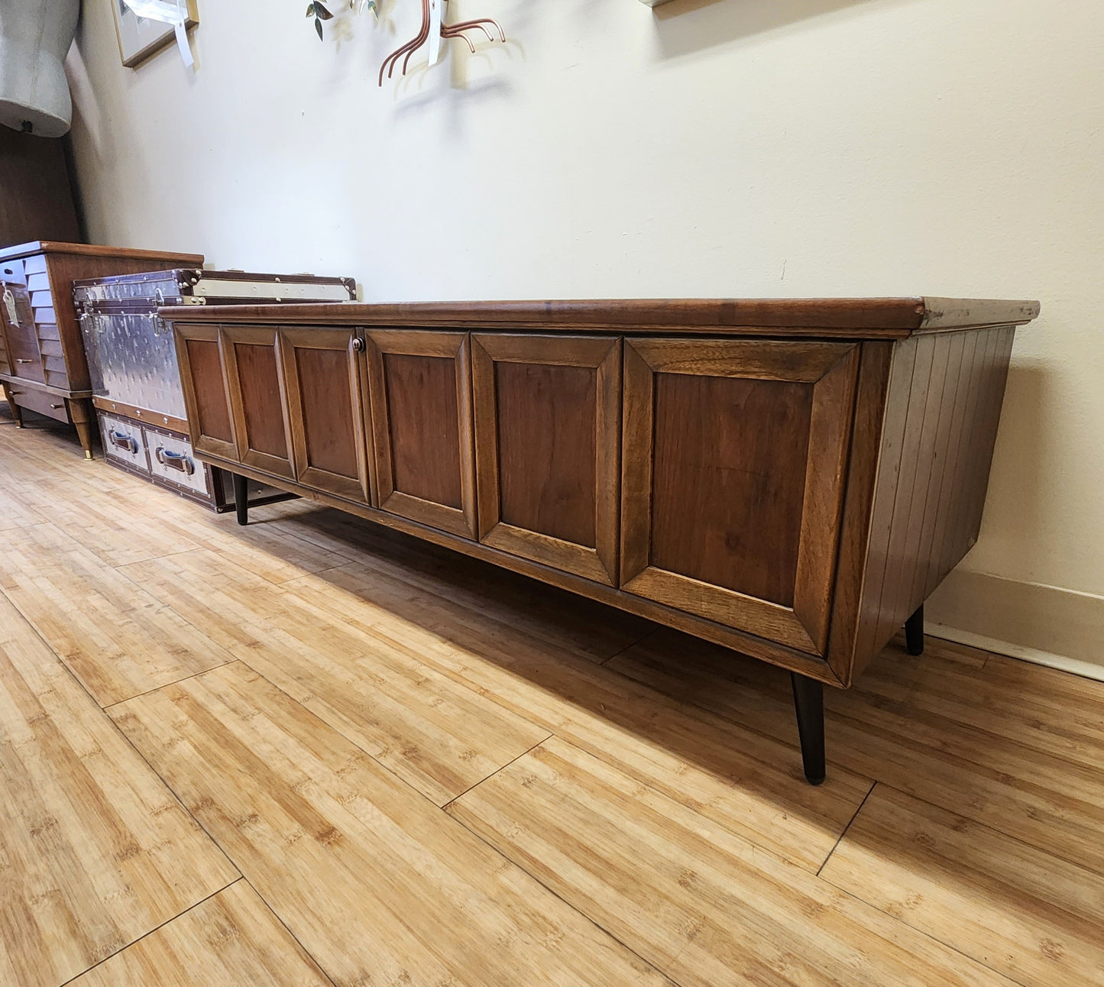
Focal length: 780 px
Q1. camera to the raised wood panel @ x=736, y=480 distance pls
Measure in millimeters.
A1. 891 millimeters.

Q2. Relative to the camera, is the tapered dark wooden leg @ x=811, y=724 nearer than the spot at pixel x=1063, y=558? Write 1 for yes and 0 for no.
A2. 1

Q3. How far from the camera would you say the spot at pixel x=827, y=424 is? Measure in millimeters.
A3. 804 millimeters.

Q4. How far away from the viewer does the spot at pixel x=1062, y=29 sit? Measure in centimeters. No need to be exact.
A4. 104 centimeters.

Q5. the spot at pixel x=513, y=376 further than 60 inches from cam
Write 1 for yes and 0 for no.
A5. 0

